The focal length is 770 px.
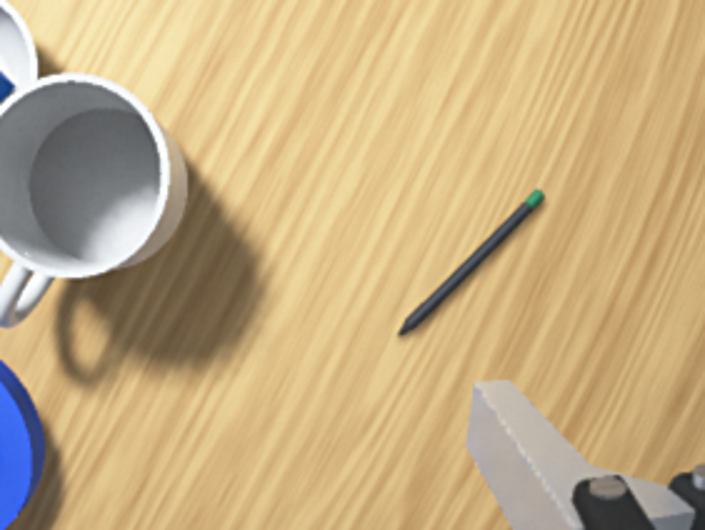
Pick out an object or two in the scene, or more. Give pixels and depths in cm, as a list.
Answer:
- mug (73, 186): 36.8 cm
- pen (471, 263): 39.0 cm

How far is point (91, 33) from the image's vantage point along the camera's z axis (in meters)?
0.37

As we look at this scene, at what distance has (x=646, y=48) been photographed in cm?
40.5

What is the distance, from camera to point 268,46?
1.249 ft

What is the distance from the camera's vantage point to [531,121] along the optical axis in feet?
1.31

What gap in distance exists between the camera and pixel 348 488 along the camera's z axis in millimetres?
395

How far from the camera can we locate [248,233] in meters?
0.38

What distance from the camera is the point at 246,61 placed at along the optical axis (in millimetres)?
380
